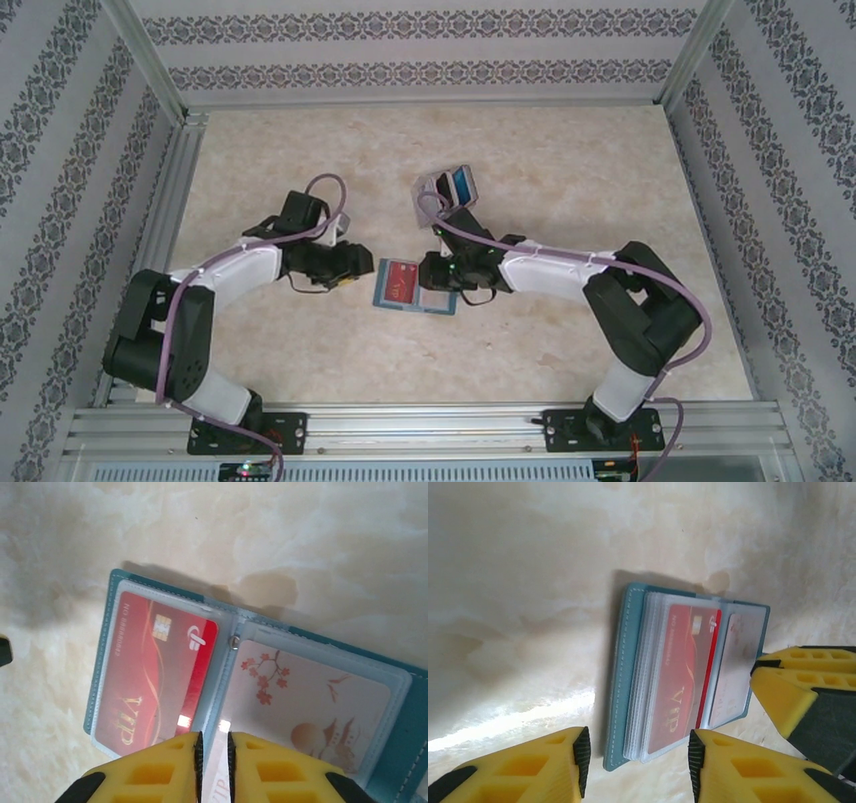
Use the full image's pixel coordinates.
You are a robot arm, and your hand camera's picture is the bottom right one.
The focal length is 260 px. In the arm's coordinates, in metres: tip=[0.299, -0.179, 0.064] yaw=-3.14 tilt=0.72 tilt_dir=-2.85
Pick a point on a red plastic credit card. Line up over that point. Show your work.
Red plastic credit card: at (685, 676)
Where the gripper would land: (573, 692)
Gap right in the picture ≈ 0.063 m
Gap up in the picture ≈ -0.002 m
Picture right, in the arm's axes = (cos(yaw), sin(yaw)) = (cos(-3.14), sin(-3.14)) = (-1.000, -0.002)
Picture up, in the arm's axes = (-sin(yaw), cos(yaw)) = (0.002, -1.000)
Move = gap right * picture right + gap up * picture up = 0.063 * (-1.000, -0.002) + (-0.002) * (0.002, -1.000) = (-0.063, 0.002) m
New position = tip + move = (0.299, -0.179) + (-0.063, 0.002) = (0.236, -0.177) m
Distance to move = sqrt((-0.063)^2 + 0.002^2) = 0.063 m
Lined up already (within 0.02 m)? 0.063 >= 0.02, so no
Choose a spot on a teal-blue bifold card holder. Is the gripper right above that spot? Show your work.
Teal-blue bifold card holder: at (617, 683)
Where the gripper would land: (573, 692)
Gap right in the picture ≈ 0.020 m
Gap up in the picture ≈ 0.003 m
Picture right, in the arm's axes = (cos(yaw), sin(yaw)) = (cos(-3.14), sin(-3.14)) = (-1.000, -0.002)
Picture up, in the arm's axes = (-sin(yaw), cos(yaw)) = (0.002, -1.000)
Move = gap right * picture right + gap up * picture up = 0.020 * (-1.000, -0.002) + 0.003 * (0.002, -1.000) = (-0.020, -0.003) m
New position = tip + move = (0.299, -0.179) + (-0.020, -0.003) = (0.279, -0.182) m
Distance to move = sqrt((-0.020)^2 + (-0.003)^2) = 0.02022 m
Lined up (within 0.02 m)? 0.02022 >= 0.02, so no
